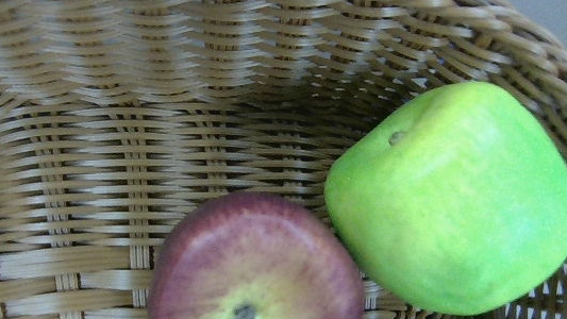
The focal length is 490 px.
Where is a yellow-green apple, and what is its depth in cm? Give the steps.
Location: (452, 198)
Endpoints: (393, 113), (520, 297)
Span in pixels = sqrt((520 - 393)^2 + (297 - 113)^2) = 224 px
Physical span: about 7.9 cm
Distance = focal length * physical span / span in pixels = 490 * 7.9 / 224 = 17.3 cm
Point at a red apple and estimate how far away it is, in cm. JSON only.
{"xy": [255, 305], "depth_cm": 15.3}
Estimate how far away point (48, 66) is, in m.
0.190
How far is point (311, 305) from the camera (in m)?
0.155
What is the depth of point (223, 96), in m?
0.216
